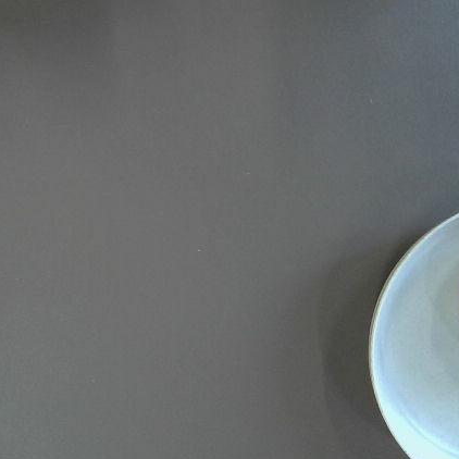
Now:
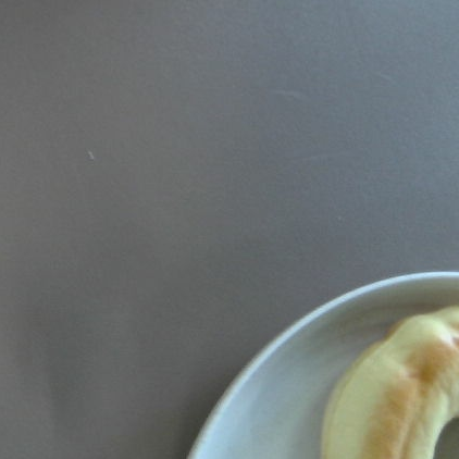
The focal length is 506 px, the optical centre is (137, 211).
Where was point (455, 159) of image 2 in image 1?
out of view
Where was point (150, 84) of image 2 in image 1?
[395, 47]
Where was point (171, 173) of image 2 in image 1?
[396, 101]
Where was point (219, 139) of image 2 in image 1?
[429, 86]
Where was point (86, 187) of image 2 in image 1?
[347, 102]
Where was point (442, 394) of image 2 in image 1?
out of view
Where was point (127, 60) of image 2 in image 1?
[385, 31]
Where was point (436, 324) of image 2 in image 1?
out of view
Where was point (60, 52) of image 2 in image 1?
[347, 21]
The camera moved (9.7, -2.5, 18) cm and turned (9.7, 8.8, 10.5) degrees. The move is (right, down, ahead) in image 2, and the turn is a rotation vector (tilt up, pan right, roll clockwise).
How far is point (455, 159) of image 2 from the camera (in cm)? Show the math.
Same point in image 1: out of view, so can't triangulate
Depth by eye ≈ 21.0 cm
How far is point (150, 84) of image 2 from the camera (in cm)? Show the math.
Same point in image 1: (395, 47)
Lens distortion: small
Without the rotation = (395, 47) rotated by (-9.7, -8.8, -10.5) degrees = (272, 111)
Disparity in x = 272 − 150 = 122 px
Pixels from centre = 272 − 137 = 135 px
Depth = (focal length × move right − pixels from centre × move ahead) / disparity = (506 × 9.7 − 135 × 18) / 122 = (4908.2 − 2430) / 122 = 2478.2 / 122 = 20.3 cm
